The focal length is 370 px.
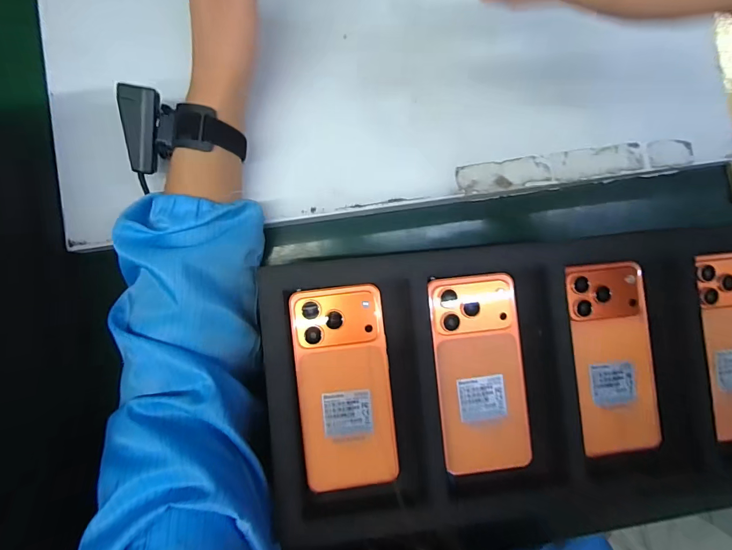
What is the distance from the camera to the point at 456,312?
31.4 cm

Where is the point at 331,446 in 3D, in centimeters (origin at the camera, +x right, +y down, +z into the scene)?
(-2.8, 14.1, 30.7)

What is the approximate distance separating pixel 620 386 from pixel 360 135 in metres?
0.337

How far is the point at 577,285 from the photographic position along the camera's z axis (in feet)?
1.055

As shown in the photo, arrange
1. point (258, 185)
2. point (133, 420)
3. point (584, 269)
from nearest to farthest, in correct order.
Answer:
point (133, 420) → point (584, 269) → point (258, 185)

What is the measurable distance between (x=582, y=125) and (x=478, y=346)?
0.260 meters

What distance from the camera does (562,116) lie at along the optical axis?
0.384 metres

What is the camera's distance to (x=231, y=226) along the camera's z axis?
0.321m

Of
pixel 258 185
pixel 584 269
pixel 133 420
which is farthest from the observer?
pixel 258 185

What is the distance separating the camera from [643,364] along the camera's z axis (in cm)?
32.6

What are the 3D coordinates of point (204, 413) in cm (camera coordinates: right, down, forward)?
(-12.0, 10.3, 27.7)

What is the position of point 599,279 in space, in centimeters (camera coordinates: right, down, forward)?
(20.2, 0.4, 32.2)

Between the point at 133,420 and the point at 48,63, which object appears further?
the point at 48,63

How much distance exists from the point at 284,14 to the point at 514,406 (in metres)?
0.426

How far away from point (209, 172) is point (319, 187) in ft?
0.362

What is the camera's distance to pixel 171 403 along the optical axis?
0.915 ft

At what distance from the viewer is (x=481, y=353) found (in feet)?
1.039

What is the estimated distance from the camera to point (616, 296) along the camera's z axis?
0.324 meters

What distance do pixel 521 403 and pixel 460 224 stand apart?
0.189 meters

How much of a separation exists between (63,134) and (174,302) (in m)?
0.232

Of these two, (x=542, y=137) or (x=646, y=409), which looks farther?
(x=542, y=137)

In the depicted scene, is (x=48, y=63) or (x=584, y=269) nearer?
(x=584, y=269)

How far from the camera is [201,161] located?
0.993ft
